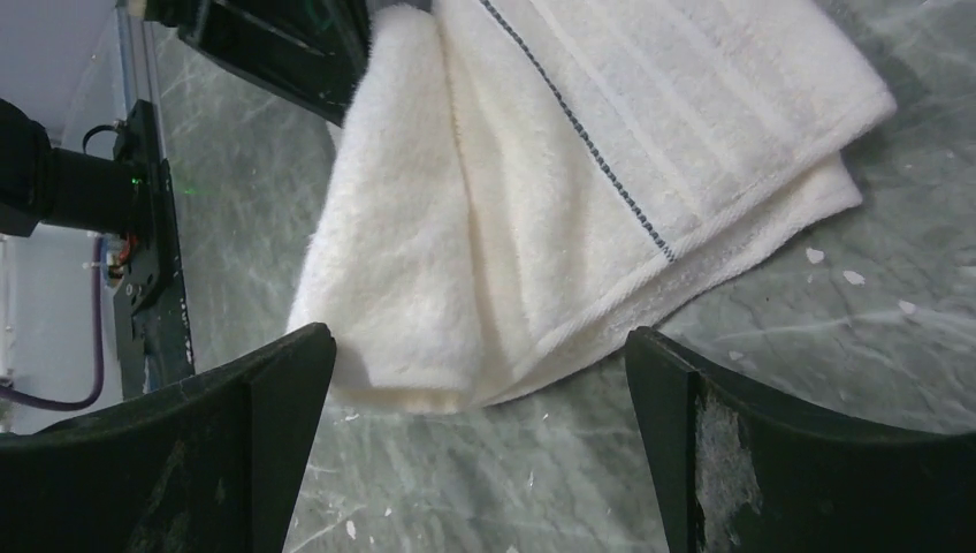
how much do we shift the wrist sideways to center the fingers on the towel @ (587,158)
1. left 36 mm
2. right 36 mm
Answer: 2
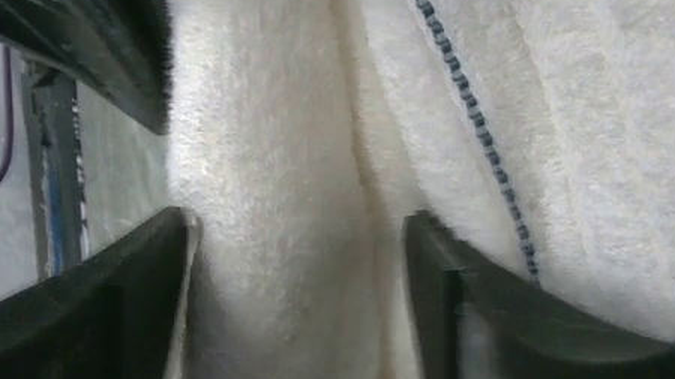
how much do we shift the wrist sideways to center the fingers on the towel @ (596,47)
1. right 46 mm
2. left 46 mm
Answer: 1
